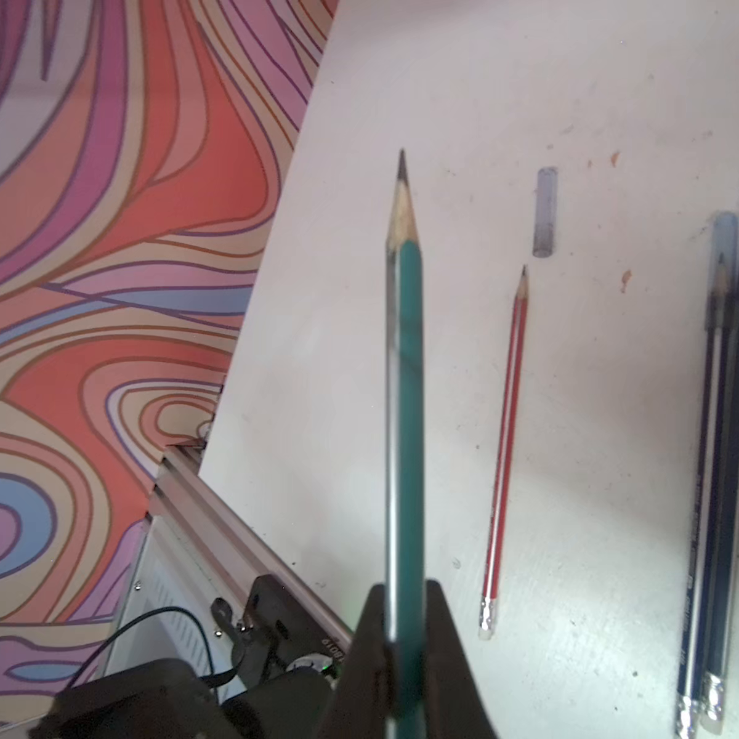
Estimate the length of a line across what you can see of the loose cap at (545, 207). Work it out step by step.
Actual size ≈ 5.2 cm
Edge pixels: (543, 258), (547, 167)
Size in the image = √((547 - 543)² + (258 - 167)²) = 91 px
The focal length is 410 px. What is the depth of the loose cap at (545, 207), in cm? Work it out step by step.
Distance from the camera = focal length · actual size / size in the image = 410 · 5.2 / 91 = 23.4 cm
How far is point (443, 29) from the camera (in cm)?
31.5
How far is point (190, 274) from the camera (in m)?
0.43
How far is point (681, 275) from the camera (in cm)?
19.2
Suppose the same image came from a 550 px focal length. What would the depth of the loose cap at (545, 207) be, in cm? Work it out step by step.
Distance from the camera = focal length · actual size / size in the image = 550 · 5.2 / 91 = 31.4 cm
